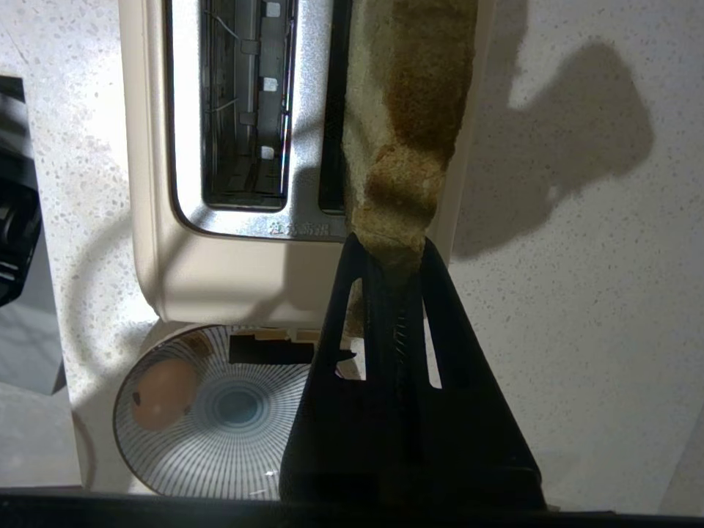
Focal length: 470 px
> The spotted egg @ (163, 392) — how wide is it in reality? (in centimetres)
4
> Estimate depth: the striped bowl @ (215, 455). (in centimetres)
38
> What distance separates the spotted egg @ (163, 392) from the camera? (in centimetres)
34
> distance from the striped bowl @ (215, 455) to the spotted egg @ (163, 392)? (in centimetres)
8
